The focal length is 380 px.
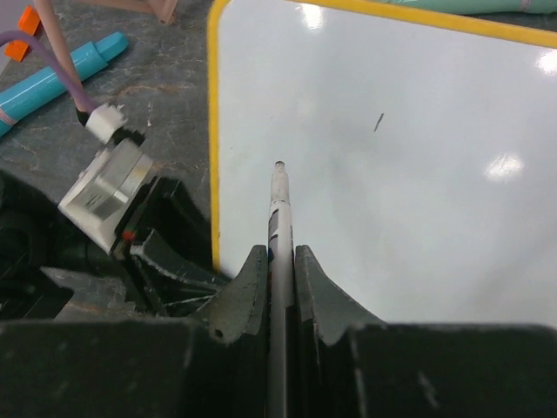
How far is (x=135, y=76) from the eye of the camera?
0.469 metres

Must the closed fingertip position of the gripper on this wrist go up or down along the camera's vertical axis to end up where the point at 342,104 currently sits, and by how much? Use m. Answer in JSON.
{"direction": "up", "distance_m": 0.081}

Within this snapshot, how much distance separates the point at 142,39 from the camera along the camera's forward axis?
1.578ft

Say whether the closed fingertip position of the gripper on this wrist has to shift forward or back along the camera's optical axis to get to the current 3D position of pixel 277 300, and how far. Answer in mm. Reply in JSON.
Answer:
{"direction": "back", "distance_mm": 42}

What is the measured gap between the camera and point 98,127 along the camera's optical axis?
253mm

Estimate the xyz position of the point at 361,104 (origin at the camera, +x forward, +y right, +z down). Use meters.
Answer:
(0.225, 0.050, -0.063)

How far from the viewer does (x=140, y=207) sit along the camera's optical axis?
0.273 m

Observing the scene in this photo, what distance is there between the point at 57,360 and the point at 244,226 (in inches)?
10.01

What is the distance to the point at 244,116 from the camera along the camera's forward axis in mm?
250

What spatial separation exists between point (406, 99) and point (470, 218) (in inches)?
3.32

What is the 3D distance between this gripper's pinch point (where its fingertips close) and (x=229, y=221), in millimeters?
144

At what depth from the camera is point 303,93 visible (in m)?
0.233

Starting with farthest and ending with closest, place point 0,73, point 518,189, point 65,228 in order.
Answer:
point 0,73
point 65,228
point 518,189

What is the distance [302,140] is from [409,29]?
0.089 metres

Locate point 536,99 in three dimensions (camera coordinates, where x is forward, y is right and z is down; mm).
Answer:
(194, 137, -58)

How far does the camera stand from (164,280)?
0.292 metres

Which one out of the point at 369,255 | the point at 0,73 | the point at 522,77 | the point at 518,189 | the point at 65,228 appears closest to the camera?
the point at 522,77

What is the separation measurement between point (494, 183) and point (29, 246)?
309 mm

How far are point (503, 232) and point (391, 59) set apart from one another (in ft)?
0.412

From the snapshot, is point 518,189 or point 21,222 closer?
point 518,189

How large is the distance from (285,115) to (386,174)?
0.247 ft

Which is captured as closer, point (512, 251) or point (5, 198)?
point (512, 251)

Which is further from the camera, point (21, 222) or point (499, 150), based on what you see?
point (21, 222)

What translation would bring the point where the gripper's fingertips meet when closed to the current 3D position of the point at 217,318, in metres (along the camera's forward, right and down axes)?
(-0.071, -0.015, 0.005)

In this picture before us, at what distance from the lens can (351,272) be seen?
0.891ft

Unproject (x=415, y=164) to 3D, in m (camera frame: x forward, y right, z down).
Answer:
(0.231, 0.085, -0.028)

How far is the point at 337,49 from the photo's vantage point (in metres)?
0.215
